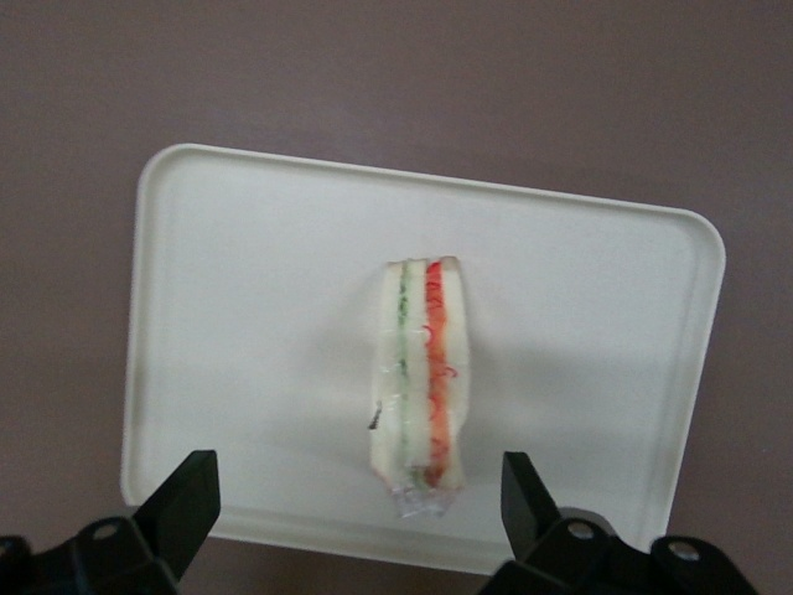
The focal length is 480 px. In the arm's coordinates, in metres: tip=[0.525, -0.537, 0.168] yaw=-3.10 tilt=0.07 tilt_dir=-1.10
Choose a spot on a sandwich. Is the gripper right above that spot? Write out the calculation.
Sandwich: pixel (421, 372)
Where the gripper would land: (383, 378)
Offset right in the picture ≈ 0.021 m
Offset up in the picture ≈ 0.004 m
Picture right, in the arm's axes = (cos(yaw), sin(yaw)) = (cos(-3.10), sin(-3.10)) = (-0.999, -0.042)
Picture up, in the arm's axes = (-sin(yaw), cos(yaw)) = (0.042, -0.999)
Move = offset right × picture right + offset up × picture up = 0.021 × (-0.999, -0.042) + 0.004 × (0.042, -0.999) = (-0.021, -0.005) m
New position = tip + move = (0.525, -0.537) + (-0.021, -0.005) = (0.504, -0.542) m
Distance to move = √((-0.021)² + (-0.005)²) = 0.022 m
Lined up (within 0.02 m)? 0.022 ≥ 0.02, so no
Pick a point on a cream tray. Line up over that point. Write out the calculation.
Cream tray: pixel (247, 284)
Where the gripper would land: (383, 378)
Offset right in the picture ≈ -0.094 m
Offset up in the picture ≈ 0.050 m
Picture right, in the arm's axes = (cos(yaw), sin(yaw)) = (cos(-3.10), sin(-3.10)) = (-0.999, -0.042)
Picture up, in the arm's axes = (-sin(yaw), cos(yaw)) = (0.042, -0.999)
Move = offset right × picture right + offset up × picture up = -0.094 × (-0.999, -0.042) + 0.050 × (0.042, -0.999) = (0.096, -0.046) m
New position = tip + move = (0.525, -0.537) + (0.096, -0.046) = (0.621, -0.583) m
Distance to move = √(0.096² + (-0.046)²) = 0.106 m
Already lined up (within 0.02 m)? 0.106 ≥ 0.02, so no
